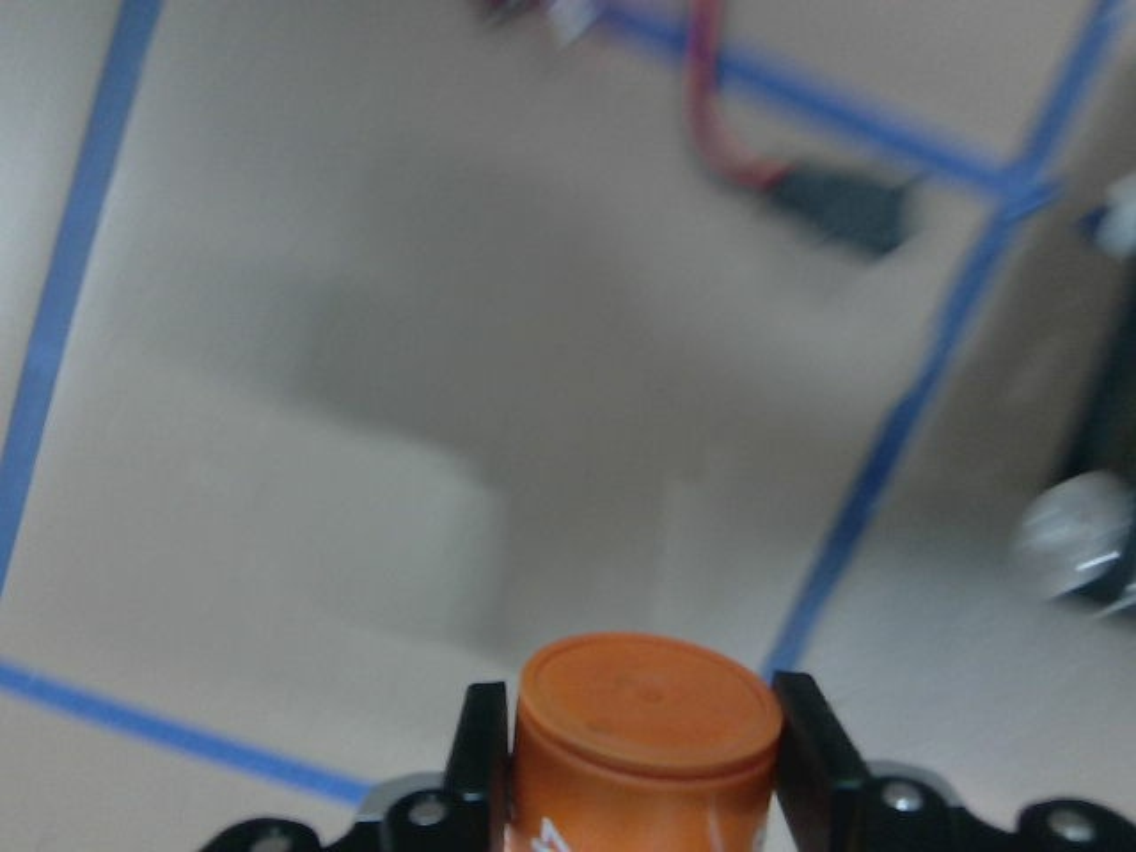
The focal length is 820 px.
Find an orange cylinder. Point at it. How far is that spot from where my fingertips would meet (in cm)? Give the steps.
Where the fingertips would meet: at (636, 724), depth ≈ 16.0 cm
Orange cylinder: at (645, 749), depth ≈ 12.8 cm
Ahead = object depth - fingertip depth = 12.8 - 16.0 = -3.2 cm
Right of the fingertips ≈ -0.1 cm
Down from the fingertips ≈ -0.8 cm
Total distance = sqrt(ahead^2 + right^2 + down^2) = sqrt((-3.2)^2 + (-0.1)^2 + (-0.8)^2) = 3.3 cm
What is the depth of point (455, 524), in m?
0.250
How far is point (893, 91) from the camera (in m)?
0.225
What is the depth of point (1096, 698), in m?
0.266
